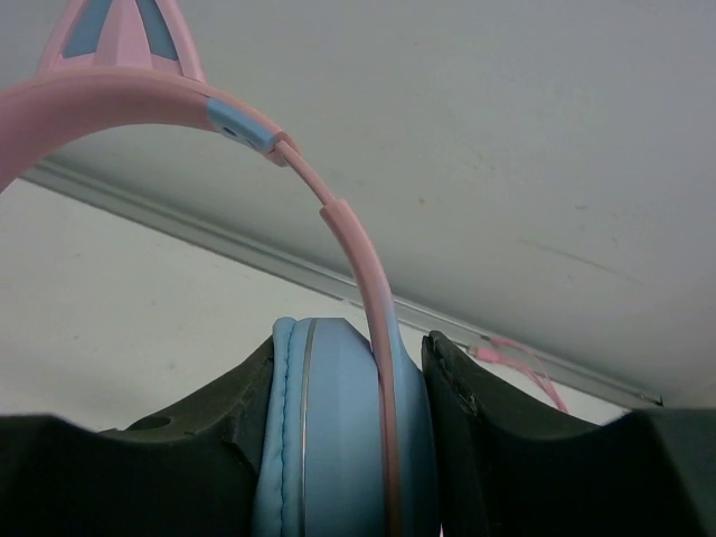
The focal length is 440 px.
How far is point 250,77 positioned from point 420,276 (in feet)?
1.083

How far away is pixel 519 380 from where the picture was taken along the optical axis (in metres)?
0.587

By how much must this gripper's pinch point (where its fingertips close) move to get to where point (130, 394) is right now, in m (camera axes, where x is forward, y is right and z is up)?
(0.277, -0.225, -0.096)

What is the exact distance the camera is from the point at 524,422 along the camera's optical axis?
0.071 metres

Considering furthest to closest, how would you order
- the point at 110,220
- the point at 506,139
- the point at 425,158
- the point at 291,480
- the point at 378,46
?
the point at 110,220
the point at 425,158
the point at 506,139
the point at 378,46
the point at 291,480

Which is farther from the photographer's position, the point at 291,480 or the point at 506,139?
the point at 506,139

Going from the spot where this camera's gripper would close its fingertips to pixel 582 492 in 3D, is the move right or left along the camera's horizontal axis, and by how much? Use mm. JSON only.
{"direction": "right", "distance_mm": 26}

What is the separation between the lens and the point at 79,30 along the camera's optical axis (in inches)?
5.19

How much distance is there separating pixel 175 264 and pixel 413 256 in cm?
30.3

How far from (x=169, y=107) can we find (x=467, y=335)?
1.815ft

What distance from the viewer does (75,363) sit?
428mm

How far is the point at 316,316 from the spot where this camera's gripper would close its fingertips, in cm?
40.5

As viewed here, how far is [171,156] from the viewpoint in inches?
22.26

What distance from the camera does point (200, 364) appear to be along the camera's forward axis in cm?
46.6

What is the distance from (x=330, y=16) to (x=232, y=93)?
0.144 metres

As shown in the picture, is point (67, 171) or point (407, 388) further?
point (67, 171)

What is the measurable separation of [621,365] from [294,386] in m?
0.686

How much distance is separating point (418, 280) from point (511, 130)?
245 mm

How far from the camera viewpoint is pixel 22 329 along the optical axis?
1.419 feet

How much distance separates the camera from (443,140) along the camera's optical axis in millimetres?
473

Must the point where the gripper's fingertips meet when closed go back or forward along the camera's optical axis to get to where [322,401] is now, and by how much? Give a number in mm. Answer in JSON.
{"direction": "back", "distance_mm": 42}

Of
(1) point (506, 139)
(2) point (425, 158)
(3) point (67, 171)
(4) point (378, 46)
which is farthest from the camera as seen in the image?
(3) point (67, 171)

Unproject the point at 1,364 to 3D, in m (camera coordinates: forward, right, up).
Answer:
(0.408, -0.339, -0.087)

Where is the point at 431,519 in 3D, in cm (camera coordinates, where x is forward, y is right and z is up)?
(10.0, 1.5, -5.7)

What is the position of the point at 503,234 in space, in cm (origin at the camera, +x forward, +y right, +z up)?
(54.0, 17.3, 4.6)

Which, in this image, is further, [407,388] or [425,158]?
[425,158]

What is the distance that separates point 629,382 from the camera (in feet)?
2.184
